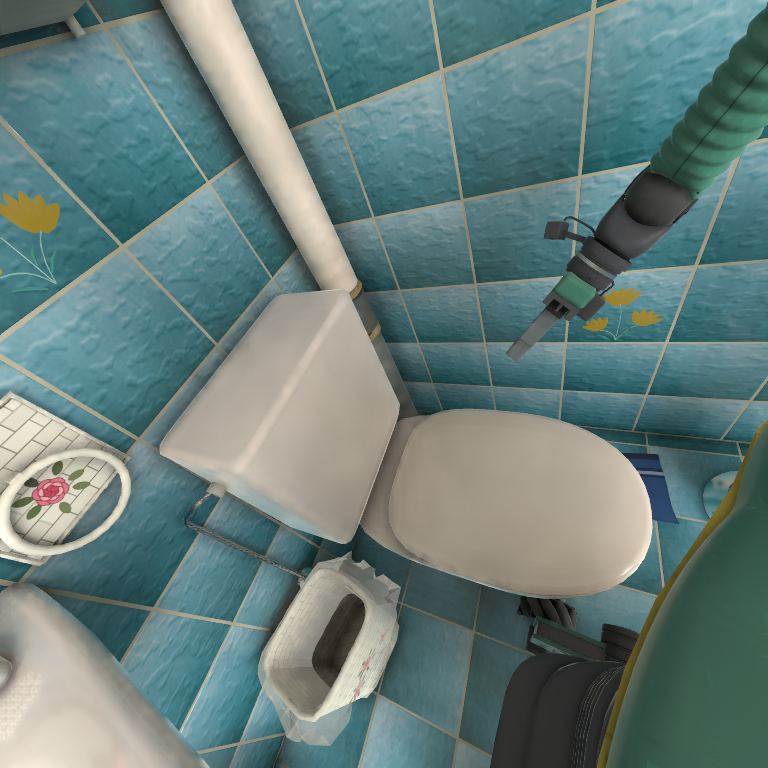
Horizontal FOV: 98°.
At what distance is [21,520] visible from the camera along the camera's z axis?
1.279 feet

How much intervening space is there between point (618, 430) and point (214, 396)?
1.129m

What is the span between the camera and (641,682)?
0.400 feet

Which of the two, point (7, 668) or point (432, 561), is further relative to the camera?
point (432, 561)

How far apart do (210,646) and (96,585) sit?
11.14 inches

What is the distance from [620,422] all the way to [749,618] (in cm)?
107.2

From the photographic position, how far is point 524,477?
637 mm

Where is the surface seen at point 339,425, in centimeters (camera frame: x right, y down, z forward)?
(-8.3, 7.7, 62.0)

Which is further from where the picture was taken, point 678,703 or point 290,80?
point 290,80

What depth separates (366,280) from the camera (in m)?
0.897

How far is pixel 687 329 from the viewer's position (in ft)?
2.331

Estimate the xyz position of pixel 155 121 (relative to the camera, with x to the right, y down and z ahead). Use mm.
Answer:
(-343, -395, 500)

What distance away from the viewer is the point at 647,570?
31.77 inches

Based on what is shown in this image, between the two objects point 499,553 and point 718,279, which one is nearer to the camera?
point 499,553

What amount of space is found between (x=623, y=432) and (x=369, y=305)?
2.852 feet

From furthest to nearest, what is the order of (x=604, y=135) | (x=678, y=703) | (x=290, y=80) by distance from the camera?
(x=290, y=80)
(x=604, y=135)
(x=678, y=703)

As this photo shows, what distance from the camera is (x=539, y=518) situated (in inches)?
23.02

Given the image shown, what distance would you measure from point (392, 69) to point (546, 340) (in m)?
0.650

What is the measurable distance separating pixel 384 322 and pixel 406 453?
425 millimetres

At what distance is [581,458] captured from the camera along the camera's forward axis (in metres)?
0.625

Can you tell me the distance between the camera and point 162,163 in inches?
20.15

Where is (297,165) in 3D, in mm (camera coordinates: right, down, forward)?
(-161, -406, 618)

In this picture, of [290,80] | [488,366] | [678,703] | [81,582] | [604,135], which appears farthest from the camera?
[488,366]
